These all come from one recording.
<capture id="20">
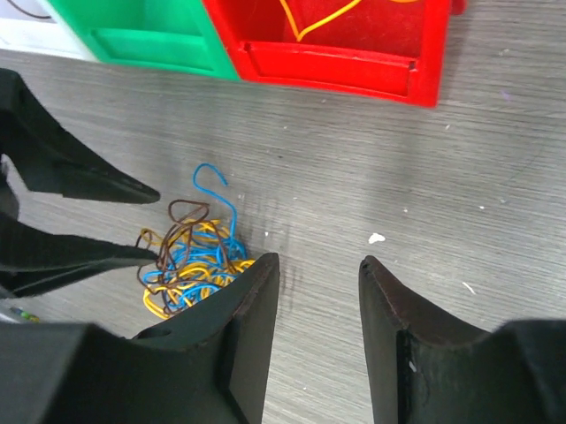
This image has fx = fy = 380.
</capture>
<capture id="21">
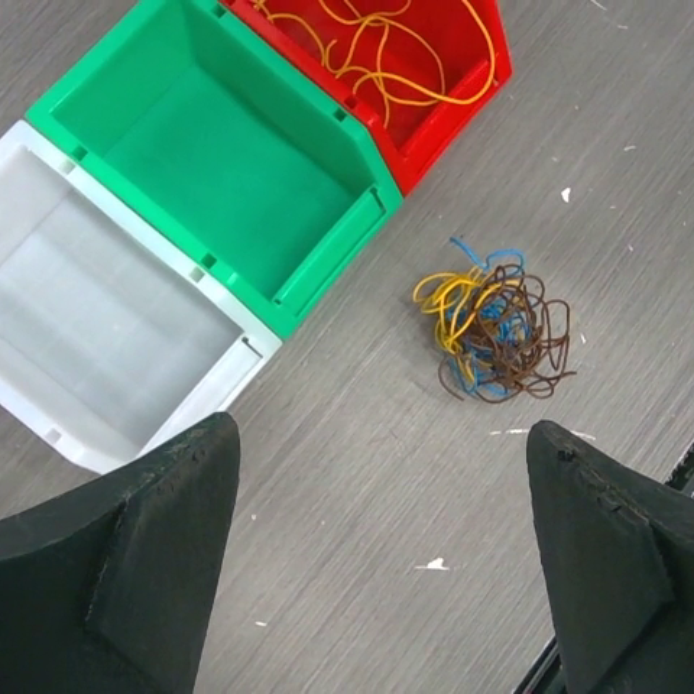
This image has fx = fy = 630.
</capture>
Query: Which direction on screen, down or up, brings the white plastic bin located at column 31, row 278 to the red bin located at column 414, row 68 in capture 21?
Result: Up
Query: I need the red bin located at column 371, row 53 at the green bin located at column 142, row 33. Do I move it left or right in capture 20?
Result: Left
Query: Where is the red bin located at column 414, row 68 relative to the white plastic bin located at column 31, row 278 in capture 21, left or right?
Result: Right
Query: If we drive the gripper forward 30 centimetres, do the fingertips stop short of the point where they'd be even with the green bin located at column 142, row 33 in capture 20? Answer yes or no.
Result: No
